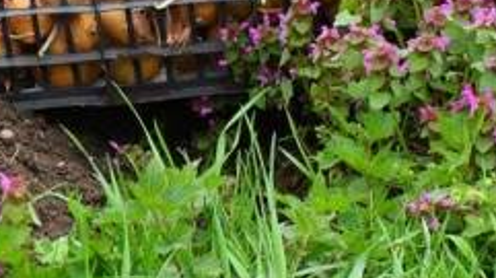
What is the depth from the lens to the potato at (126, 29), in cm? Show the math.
Opposite edges: (99, 26), (152, 26)
Physical size across the view ≈ 9.5 cm
Size in the image = 152 - 99 = 53 px
Focal length ≈ 2250 px
Distance from the camera = focal length × physical size / size in the image = 2250 × 9.5 / 53 = 403.3 cm
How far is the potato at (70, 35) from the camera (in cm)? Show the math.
Opposite edges: (50, 36), (99, 36)
Physical size across the view ≈ 9.0 cm
Size in the image = 99 - 50 = 49 px
Distance from the camera = focal length × physical size / size in the image = 2250 × 9.0 / 49 = 413.3 cm
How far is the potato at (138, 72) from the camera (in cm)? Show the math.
Opposite edges: (110, 72), (161, 68)
Physical size across the view ≈ 9.4 cm
Size in the image = √((161 - 110)² + (72 - 68)²) = 51 px
Distance from the camera = focal length × physical size / size in the image = 2250 × 9.4 / 51 = 414.7 cm
